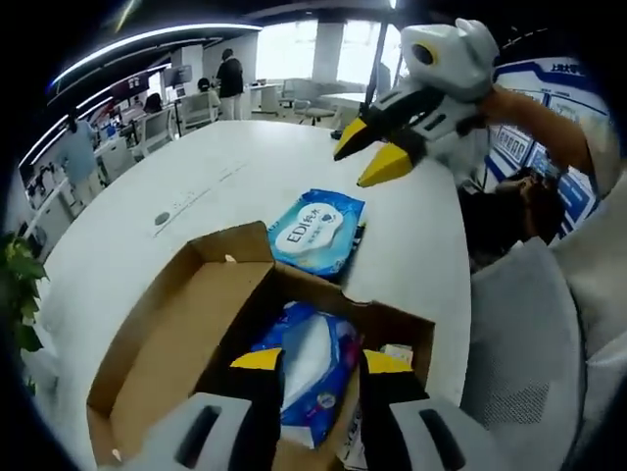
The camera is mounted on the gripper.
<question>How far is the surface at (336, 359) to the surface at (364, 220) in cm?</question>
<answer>26.4</answer>
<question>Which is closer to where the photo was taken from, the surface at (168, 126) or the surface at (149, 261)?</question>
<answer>surface at (149, 261)</answer>
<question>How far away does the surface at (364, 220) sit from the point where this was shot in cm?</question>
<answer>36.5</answer>
